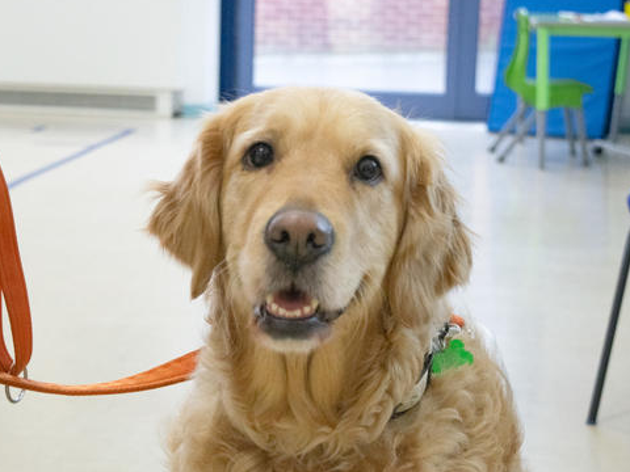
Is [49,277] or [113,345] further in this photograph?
[49,277]

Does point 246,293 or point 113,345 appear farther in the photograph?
point 113,345

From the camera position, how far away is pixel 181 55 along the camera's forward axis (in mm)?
2503

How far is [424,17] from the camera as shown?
1.70m

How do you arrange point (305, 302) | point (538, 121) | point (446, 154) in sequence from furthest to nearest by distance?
point (538, 121) → point (446, 154) → point (305, 302)

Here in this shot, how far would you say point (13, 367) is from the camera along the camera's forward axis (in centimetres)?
132

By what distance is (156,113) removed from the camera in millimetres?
3082

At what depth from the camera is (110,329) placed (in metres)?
2.27

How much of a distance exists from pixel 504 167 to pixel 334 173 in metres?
1.54

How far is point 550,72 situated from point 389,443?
11.5 ft

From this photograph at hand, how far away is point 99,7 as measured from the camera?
573cm

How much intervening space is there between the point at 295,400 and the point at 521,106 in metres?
1.84

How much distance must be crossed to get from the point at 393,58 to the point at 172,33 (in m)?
4.23

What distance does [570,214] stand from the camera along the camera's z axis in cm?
354

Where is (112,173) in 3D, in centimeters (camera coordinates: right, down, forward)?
(-68, -21, 311)

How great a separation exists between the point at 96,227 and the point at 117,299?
894 mm

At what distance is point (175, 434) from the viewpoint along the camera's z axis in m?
1.39

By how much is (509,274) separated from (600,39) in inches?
56.1

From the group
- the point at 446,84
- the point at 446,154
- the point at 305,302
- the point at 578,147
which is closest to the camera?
the point at 305,302

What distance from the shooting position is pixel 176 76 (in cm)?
272

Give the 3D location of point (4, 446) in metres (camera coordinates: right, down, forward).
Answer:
(-0.53, 0.36, 1.60)

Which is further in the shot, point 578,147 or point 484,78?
point 578,147

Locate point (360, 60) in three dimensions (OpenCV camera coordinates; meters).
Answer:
(0.07, -0.27, 1.45)
